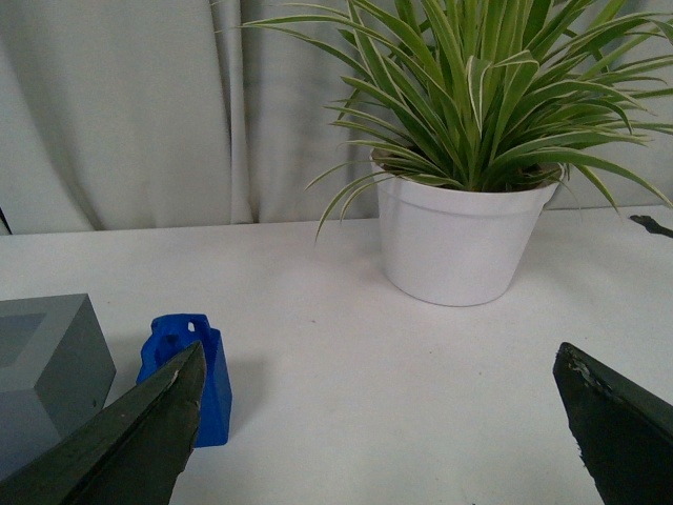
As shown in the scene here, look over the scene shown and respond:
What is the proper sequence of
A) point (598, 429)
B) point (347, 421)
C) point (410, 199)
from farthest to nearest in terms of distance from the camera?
point (410, 199)
point (347, 421)
point (598, 429)

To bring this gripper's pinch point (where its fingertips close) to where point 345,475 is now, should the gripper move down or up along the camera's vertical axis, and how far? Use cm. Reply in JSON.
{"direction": "down", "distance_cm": 12.0}

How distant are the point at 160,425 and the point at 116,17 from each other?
0.501 meters

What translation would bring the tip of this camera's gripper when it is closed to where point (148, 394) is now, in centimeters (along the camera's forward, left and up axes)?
(-2.4, 4.3, -0.3)

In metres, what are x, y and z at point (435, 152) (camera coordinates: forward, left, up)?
(0.414, -0.098, 0.105)

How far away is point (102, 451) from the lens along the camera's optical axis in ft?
0.208

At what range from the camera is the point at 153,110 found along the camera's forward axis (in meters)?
0.492

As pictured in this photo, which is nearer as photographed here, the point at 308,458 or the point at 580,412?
the point at 580,412

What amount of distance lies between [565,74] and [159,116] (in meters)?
0.427

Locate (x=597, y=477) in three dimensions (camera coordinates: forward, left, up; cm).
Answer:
(8.5, -5.3, -4.5)

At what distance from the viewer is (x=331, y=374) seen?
1.155ft

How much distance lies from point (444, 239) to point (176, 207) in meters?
0.371

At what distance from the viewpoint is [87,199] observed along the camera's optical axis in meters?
0.556

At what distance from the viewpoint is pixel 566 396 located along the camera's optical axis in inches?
3.72

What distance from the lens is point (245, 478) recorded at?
0.889 ft

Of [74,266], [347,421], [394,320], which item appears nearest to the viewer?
[347,421]

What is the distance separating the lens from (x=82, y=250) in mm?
534

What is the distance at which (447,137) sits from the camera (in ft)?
1.275

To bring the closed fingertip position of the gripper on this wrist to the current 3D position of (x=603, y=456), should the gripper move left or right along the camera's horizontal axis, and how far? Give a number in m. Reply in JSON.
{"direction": "right", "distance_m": 0.045}

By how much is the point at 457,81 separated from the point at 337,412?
0.915 feet

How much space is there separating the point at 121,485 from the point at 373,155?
0.396 m

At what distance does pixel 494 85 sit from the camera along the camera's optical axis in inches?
12.82

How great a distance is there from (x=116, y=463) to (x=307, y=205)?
0.541m

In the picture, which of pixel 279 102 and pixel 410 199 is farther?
pixel 279 102

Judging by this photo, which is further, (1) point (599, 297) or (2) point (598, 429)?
(1) point (599, 297)

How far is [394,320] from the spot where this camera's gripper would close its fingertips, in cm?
32.0

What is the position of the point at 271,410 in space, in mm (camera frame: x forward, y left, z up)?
(318, 50, -117)
